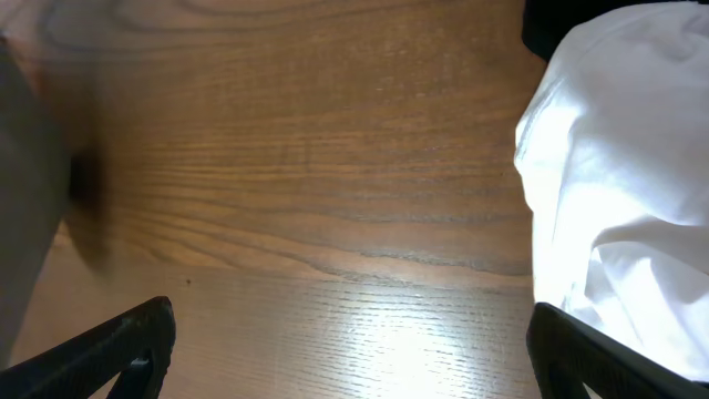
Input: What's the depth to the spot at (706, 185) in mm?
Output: 129
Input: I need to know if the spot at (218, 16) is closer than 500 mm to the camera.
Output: Yes
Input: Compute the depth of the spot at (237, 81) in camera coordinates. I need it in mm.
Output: 299
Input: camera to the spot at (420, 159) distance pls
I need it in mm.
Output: 247
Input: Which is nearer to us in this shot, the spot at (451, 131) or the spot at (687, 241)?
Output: spot at (687, 241)
